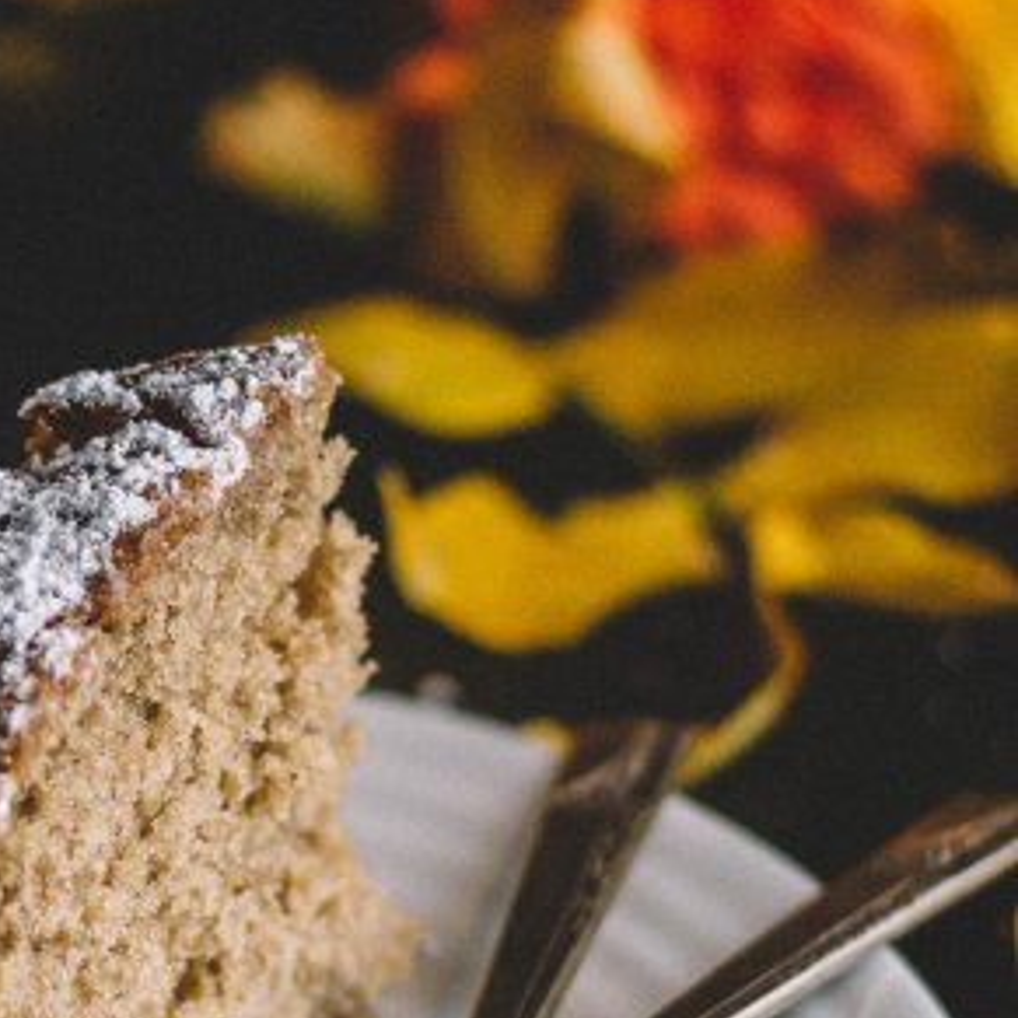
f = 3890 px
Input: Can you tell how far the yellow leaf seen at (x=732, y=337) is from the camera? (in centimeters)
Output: 48.4
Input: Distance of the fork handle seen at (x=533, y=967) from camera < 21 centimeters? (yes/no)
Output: no
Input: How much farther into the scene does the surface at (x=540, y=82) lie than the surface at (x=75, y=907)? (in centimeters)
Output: 10.1
